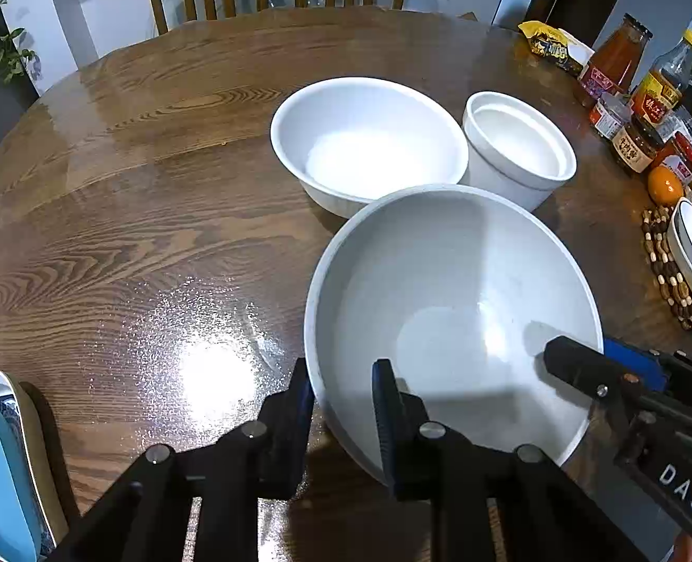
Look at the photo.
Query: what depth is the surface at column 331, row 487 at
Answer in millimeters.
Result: It's roughly 132 mm from the lens.
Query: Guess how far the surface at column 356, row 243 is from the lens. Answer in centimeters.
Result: Roughly 13.3 cm.
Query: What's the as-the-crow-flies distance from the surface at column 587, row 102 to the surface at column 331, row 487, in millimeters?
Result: Straight line: 526 mm.
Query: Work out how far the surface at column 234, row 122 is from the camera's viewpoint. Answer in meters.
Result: The surface at column 234, row 122 sits about 0.224 m away.
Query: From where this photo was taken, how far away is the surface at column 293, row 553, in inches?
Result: Depth: 4.5 in.
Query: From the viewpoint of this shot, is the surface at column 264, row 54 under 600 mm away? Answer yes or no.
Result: yes
